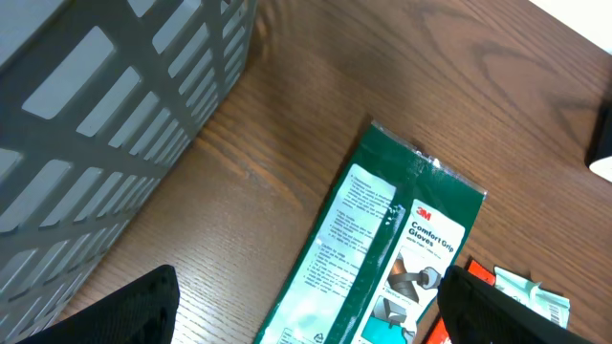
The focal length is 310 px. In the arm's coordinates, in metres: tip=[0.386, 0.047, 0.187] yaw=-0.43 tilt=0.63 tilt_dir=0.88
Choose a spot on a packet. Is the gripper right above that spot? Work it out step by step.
Packet: pixel (385, 242)
Spot straight below the gripper: (266, 239)
Offset right in the picture ≈ 0.106 m
Offset up in the picture ≈ -0.001 m
Picture right, in the arm's axes = (cos(yaw), sin(yaw)) = (cos(-0.43), sin(-0.43)) = (0.909, -0.417)
Picture up, in the arm's axes = (-sin(yaw), cos(yaw)) = (0.417, 0.909)
Move = offset right × picture right + offset up × picture up = 0.106 × (0.909, -0.417) + (-0.001) × (0.417, 0.909) = (0.096, -0.045) m
Goal = tip + move = (0.386, 0.047) + (0.096, -0.045) = (0.482, 0.002) m
Distance to move = √(0.096² + (-0.045)²) = 0.106 m
Lined up (within 0.02 m)? 0.106 ≥ 0.02, so no
